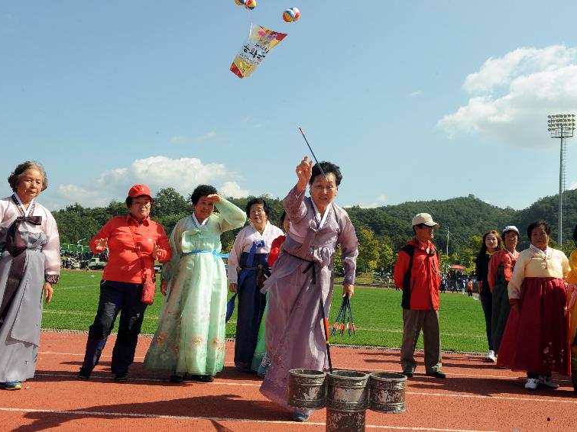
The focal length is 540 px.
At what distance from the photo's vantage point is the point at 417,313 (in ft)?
22.8

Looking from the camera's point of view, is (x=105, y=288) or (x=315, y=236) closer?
(x=315, y=236)

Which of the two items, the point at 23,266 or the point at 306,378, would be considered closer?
the point at 306,378

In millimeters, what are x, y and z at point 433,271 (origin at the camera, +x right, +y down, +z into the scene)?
(1900, 726, 7041)

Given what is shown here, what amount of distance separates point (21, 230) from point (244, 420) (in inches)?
114

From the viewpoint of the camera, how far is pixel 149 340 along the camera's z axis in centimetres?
957

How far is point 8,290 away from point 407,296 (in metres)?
4.61

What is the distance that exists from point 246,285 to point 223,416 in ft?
8.38

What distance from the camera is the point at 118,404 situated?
4.77m

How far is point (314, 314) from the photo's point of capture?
4.74 metres

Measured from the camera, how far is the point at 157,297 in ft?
66.5

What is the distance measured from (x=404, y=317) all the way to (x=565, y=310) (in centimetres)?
192

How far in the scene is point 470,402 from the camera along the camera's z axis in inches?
215

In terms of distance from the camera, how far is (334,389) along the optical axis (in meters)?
3.64

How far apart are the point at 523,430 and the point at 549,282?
2.51 m

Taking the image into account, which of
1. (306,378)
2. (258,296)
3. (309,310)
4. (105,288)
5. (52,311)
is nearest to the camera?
(306,378)

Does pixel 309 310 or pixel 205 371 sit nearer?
pixel 309 310

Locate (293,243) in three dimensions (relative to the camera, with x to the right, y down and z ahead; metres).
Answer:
(0.04, 0.24, 4.84)

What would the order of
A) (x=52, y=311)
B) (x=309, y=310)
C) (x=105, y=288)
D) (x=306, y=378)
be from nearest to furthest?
(x=306, y=378), (x=309, y=310), (x=105, y=288), (x=52, y=311)

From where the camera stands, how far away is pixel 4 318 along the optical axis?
5290mm

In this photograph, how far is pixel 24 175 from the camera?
18.0ft

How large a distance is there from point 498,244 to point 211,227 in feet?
17.4

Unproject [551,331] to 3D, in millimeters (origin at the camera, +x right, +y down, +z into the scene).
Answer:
(3118, 1374, 6362)
